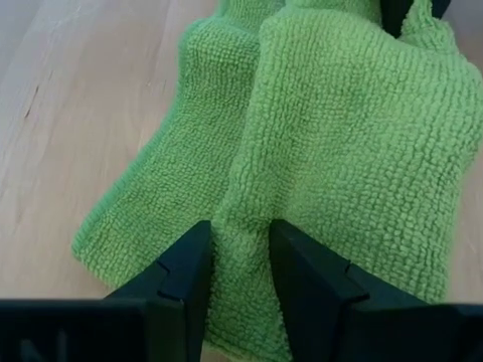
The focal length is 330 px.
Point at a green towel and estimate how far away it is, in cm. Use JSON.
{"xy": [240, 233], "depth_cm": 10.5}
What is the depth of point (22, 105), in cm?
15.2
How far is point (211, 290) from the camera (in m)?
0.10
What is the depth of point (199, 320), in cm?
7.2
